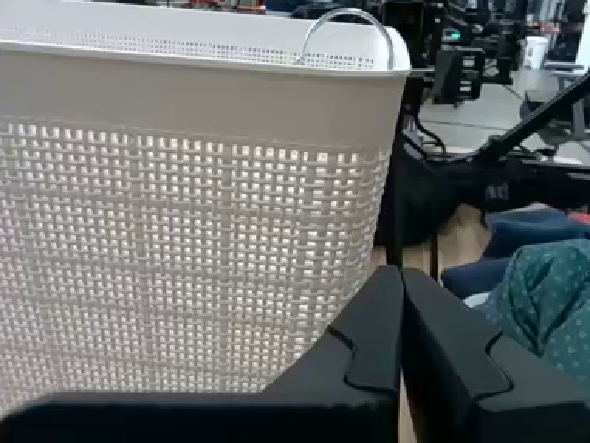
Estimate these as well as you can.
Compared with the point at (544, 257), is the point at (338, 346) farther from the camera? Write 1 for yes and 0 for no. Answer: 0
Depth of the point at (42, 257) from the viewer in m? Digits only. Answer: 0.217
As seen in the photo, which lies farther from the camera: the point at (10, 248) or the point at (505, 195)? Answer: point at (505, 195)
